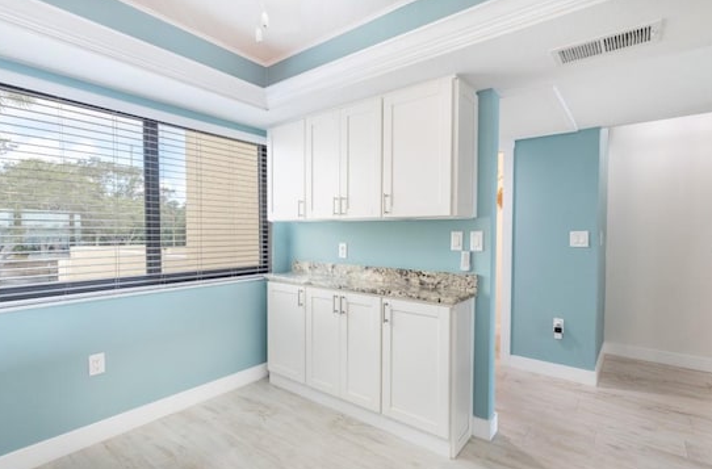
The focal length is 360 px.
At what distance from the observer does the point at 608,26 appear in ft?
5.38

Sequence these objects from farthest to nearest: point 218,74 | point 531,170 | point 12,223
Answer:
point 531,170, point 218,74, point 12,223

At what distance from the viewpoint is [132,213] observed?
102 inches

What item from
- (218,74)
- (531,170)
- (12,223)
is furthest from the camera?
(531,170)

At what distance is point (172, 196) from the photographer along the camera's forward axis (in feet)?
9.22

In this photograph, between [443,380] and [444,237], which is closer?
[443,380]

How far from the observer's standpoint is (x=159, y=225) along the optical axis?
2.75 m

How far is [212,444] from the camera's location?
2290mm

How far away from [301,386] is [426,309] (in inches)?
55.7

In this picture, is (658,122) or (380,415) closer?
(380,415)

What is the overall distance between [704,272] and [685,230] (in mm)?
439

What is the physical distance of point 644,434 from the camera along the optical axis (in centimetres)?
234

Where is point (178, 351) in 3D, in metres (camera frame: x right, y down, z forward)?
(-1.35, 0.89, 2.75)

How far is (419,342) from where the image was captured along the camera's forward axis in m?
2.21

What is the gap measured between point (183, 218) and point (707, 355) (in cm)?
499

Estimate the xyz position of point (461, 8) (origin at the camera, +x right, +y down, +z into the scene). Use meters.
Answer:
(0.53, -1.12, 1.83)

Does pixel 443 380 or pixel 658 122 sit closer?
pixel 443 380

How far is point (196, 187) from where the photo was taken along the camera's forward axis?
295 cm

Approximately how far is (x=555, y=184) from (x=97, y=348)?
3.86 meters

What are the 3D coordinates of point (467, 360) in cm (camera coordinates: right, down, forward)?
(72, 82, 229)

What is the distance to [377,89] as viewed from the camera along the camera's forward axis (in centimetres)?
242

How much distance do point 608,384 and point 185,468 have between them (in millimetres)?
3414

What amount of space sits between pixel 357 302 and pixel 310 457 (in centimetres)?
99
